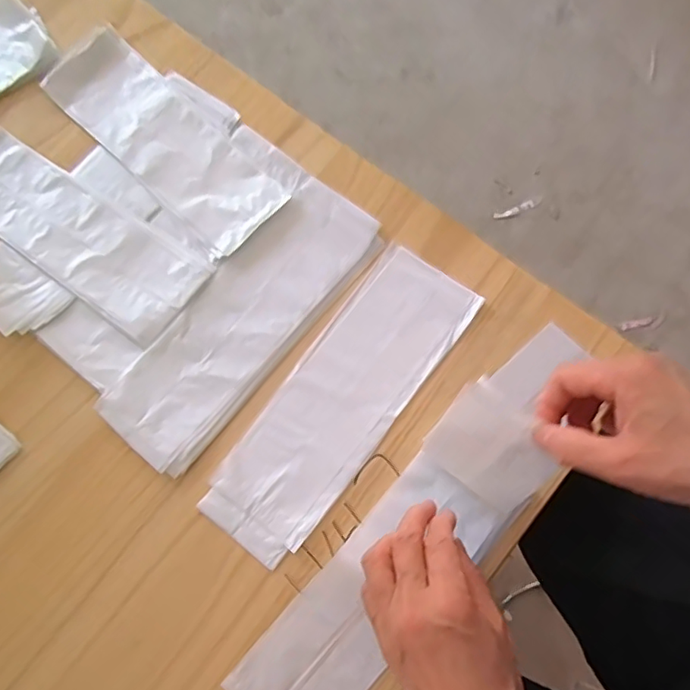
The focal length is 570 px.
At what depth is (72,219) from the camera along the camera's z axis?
480 mm

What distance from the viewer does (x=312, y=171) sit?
0.498 meters

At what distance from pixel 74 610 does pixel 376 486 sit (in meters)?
0.238

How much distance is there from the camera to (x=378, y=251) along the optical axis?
480 mm

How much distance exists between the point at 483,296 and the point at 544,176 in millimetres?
646

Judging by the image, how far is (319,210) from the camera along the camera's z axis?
1.579ft

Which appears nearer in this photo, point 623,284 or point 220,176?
point 220,176

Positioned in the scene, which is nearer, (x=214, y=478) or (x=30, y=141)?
(x=214, y=478)

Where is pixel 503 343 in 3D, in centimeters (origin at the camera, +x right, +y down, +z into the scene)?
(12.5, 0.0, 45.4)

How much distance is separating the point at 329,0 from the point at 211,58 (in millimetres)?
714

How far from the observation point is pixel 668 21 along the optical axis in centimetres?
109.4

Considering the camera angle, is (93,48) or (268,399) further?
(93,48)

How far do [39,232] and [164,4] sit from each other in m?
0.888

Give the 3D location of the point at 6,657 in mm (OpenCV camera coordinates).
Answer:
(-237, 219, 374)

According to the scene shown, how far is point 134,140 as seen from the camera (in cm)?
50.7

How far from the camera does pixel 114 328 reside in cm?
45.3

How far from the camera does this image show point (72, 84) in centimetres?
52.3

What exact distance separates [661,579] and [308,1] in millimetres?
1130

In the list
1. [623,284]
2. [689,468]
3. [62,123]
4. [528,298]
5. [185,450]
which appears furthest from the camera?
[623,284]

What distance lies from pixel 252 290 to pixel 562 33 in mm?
968

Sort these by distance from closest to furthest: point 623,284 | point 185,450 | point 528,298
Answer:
point 185,450 → point 528,298 → point 623,284

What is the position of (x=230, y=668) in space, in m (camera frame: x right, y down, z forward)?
(-0.082, 0.230, 0.384)

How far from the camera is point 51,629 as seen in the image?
1.266 ft
